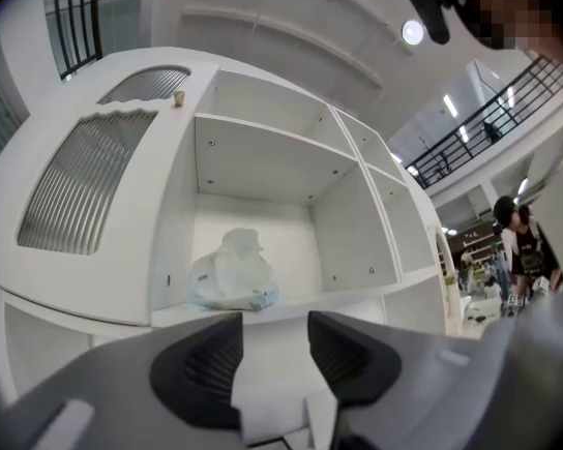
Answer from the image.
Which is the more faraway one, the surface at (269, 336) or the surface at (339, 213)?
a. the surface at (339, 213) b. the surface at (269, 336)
a
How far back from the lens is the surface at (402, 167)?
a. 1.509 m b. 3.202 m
a
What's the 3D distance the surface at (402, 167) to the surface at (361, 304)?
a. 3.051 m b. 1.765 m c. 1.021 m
b
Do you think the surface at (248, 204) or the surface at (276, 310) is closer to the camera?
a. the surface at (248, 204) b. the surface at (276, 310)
b
